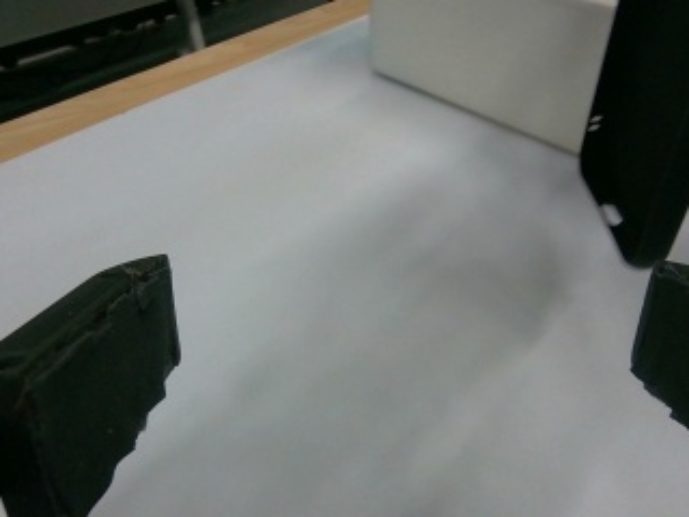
The spot at (597, 287) and the spot at (136, 388): which of them is farther from the lens? Tell me briefly.
Answer: Looks like the spot at (597, 287).
Do you think the spot at (362, 110) or the spot at (623, 82) is closer to the camera? Tell me briefly.
Answer: Pretty sure it's the spot at (623, 82).
the depth at the spot at (386, 403)? I need it in centimetres. A rough figure will do. Tell me briefly.
Answer: It's 20 centimetres away.
please estimate depth for the spot at (610, 158)
I need it in centimetres. A rough figure will do. Tell me briefly.
Answer: 20 centimetres, roughly.
So how far away from us is the spot at (487, 393) in this picture? I need it in centimetres. A rough figure will do. Tell me briefly.
Answer: Looks like 20 centimetres.
